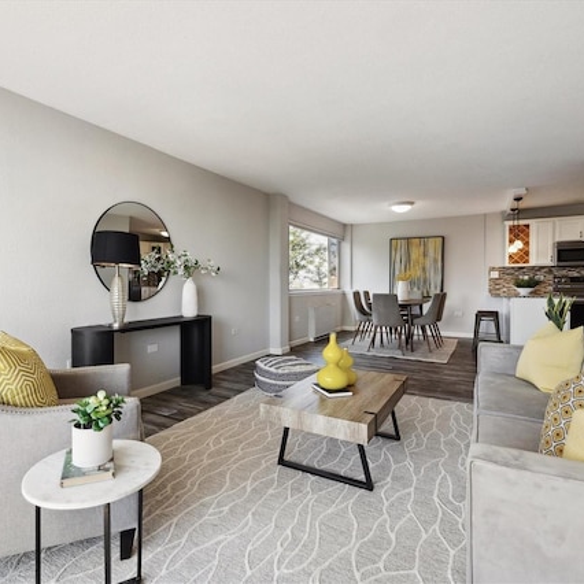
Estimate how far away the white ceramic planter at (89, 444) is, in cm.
127.3
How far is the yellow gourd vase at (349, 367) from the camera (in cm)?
255.2
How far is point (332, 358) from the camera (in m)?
2.439
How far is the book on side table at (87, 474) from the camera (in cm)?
125.1
